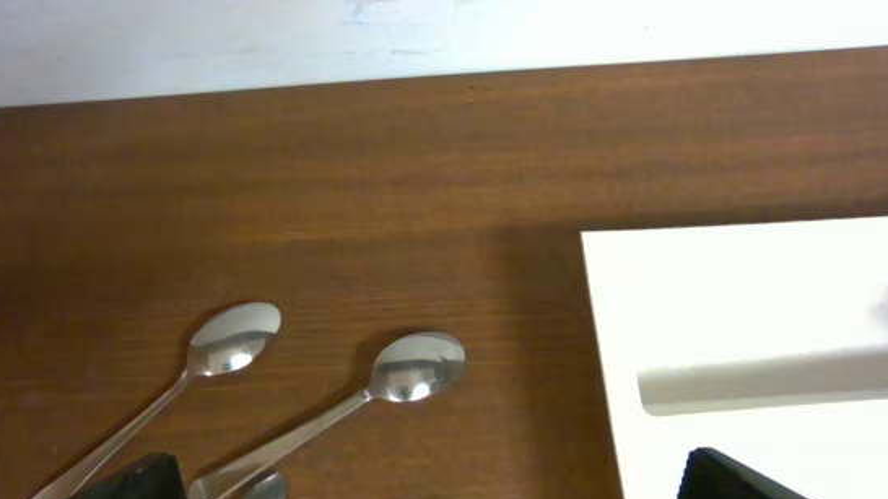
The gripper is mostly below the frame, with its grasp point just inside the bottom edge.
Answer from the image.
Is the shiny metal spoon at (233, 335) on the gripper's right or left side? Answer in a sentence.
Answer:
To reach the shiny metal spoon at (233, 335), the hand has to go left.
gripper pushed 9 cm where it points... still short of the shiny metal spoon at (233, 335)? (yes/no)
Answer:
yes
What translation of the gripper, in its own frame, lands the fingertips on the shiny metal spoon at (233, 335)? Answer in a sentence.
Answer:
It's 13.2 cm to the left, 10.3 cm down and 22.5 cm forward in the gripper's frame.
